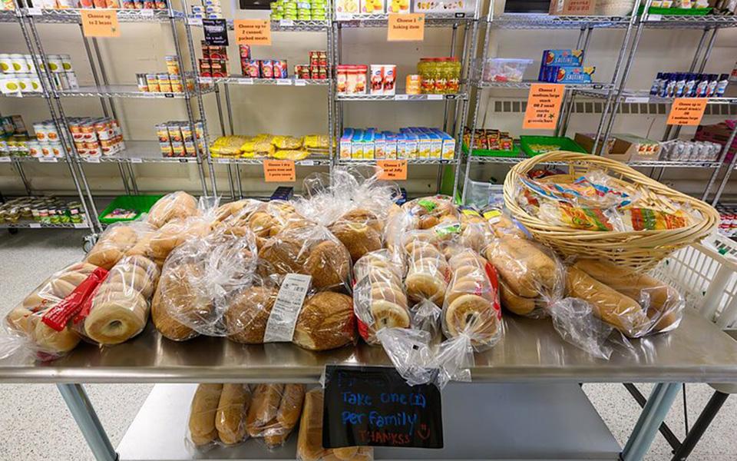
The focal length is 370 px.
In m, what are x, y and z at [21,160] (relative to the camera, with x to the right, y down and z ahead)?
(-2.61, -0.52, 2.78)

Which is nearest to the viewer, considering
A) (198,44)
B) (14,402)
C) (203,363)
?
(203,363)

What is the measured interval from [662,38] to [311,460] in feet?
11.9

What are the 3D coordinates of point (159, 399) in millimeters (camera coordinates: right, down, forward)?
(-627, 508, 1108)

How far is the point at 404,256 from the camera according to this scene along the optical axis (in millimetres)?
858

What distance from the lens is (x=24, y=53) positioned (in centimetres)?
282

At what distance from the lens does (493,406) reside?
110 centimetres

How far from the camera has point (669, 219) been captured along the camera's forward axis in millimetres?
803

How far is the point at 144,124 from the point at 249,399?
9.66ft

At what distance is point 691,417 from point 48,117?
4.66m

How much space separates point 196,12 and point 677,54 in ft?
11.6

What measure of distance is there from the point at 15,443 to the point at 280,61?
2363 mm

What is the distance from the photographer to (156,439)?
100 cm

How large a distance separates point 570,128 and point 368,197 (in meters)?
2.73

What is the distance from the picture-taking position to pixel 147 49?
285 centimetres

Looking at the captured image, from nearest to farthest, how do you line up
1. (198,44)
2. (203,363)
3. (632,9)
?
1. (203,363)
2. (632,9)
3. (198,44)

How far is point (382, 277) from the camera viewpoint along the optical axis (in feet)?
2.48

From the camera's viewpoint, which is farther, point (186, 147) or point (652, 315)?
point (186, 147)

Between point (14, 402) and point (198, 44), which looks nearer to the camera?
point (14, 402)

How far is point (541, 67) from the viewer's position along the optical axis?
246 centimetres

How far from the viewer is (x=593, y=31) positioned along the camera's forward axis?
279 cm

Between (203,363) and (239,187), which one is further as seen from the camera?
(239,187)

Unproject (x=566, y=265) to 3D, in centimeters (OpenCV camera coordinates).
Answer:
(46, 8, 85)
